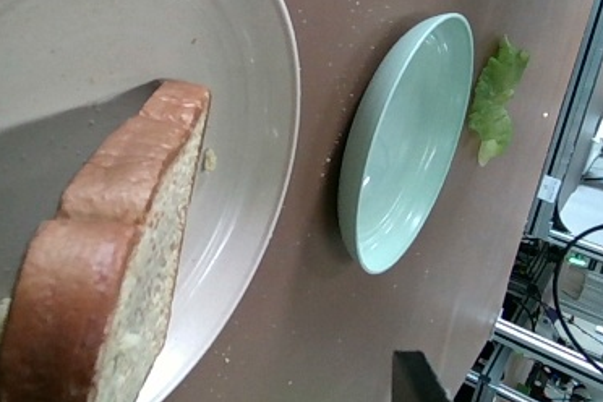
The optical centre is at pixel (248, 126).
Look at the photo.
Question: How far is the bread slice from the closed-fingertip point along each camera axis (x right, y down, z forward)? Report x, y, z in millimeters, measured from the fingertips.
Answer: (-18, -30, -54)

